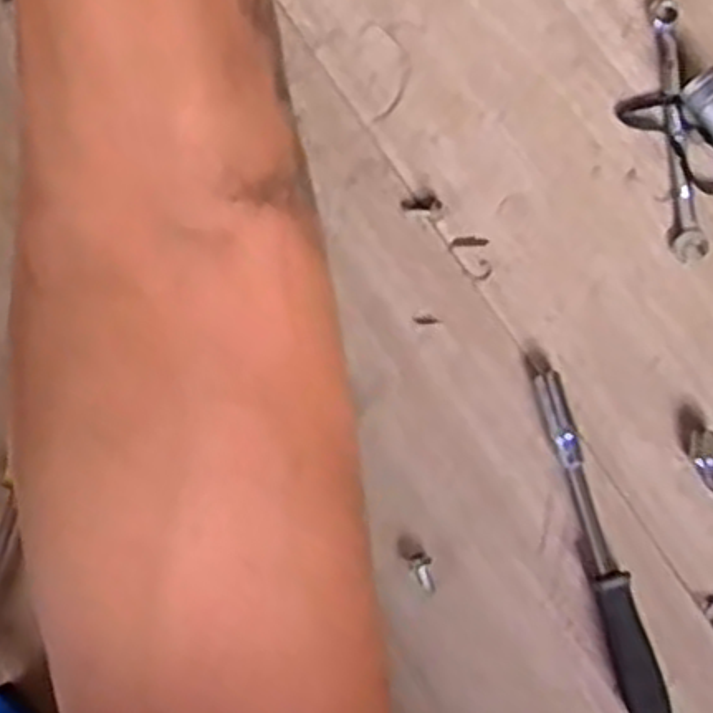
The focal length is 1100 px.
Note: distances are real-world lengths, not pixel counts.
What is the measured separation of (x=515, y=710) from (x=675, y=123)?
331 mm

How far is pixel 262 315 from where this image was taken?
228 millimetres

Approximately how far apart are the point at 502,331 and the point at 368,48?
0.603ft

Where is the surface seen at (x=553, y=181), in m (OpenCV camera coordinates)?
(0.110, -0.098, 0.619)

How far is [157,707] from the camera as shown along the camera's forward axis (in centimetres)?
23.5

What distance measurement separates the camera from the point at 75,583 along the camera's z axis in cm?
23.4

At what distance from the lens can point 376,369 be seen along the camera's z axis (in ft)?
1.962

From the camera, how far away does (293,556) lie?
0.237 metres

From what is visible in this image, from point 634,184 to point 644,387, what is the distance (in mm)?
115

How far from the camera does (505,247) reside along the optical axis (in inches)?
24.03

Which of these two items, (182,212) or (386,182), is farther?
(386,182)

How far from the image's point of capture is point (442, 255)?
0.607 m

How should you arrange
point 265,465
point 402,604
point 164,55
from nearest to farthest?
point 164,55
point 265,465
point 402,604

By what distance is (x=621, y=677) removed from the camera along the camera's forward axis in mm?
555

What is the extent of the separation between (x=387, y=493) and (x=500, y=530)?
0.062 m

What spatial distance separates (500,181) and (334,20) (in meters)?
0.137

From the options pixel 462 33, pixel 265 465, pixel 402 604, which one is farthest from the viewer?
pixel 462 33

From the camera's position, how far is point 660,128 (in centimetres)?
61.8

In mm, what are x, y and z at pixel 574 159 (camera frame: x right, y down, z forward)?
(122, -111, 622)

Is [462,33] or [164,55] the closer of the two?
[164,55]

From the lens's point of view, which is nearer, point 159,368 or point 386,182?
point 159,368

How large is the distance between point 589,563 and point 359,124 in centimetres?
27.1

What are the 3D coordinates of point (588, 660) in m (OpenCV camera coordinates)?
(0.117, 0.154, 0.561)
